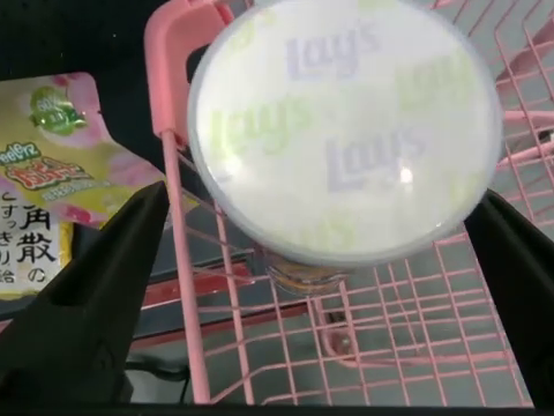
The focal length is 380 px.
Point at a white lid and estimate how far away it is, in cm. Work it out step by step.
Pixel: (346, 110)
Endpoints: (189, 133), (501, 133)
Size in pixels = 501 - 189 = 312 px
Real size ≈ 6.7 cm
Depth = focal length · real size / size in pixels = 380 · 6.7 / 312 = 8.2 cm
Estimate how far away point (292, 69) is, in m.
0.084
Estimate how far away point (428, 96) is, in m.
0.081
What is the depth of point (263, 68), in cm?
8.4
